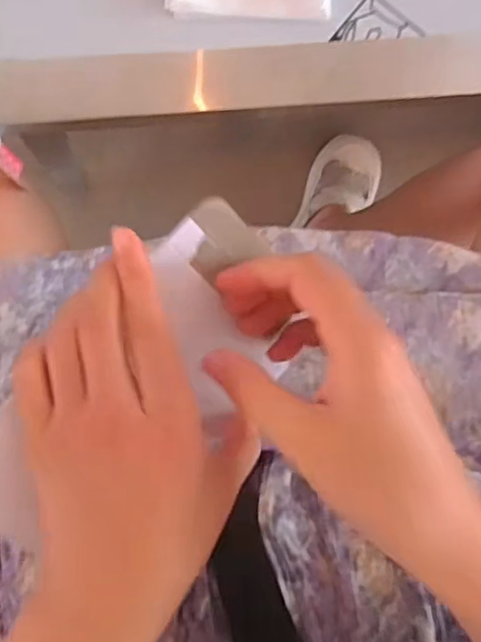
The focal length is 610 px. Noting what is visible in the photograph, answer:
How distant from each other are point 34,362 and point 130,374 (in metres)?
0.043

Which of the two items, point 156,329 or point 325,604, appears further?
point 325,604

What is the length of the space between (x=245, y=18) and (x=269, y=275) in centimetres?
29.4

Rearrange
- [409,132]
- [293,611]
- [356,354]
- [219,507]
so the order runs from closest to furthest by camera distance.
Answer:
[356,354]
[219,507]
[293,611]
[409,132]

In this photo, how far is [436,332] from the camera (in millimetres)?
429

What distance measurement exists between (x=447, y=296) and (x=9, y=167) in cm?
33.8

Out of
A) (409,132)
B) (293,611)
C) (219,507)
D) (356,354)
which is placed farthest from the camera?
(409,132)

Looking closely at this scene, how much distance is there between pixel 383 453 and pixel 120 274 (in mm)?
126

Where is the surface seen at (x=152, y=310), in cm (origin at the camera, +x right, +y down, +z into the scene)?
(-3.8, -0.5, 26.0)

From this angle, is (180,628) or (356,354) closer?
(356,354)

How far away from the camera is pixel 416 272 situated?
455 mm

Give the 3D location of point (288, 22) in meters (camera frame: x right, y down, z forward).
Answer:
(0.040, -0.243, 0.469)

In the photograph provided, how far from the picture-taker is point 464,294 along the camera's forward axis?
42.9 cm

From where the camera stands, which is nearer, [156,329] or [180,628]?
[156,329]

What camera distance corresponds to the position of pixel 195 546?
0.887ft

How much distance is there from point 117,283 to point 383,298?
0.240 m

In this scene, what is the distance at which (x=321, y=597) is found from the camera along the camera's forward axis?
34.3 centimetres

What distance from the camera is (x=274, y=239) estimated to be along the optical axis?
495mm

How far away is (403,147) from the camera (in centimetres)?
92.5

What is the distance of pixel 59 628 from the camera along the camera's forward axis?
26.2 cm

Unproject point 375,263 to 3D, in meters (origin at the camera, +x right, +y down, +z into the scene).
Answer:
(0.102, -0.046, 0.470)

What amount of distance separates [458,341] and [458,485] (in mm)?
196

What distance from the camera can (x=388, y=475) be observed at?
241mm
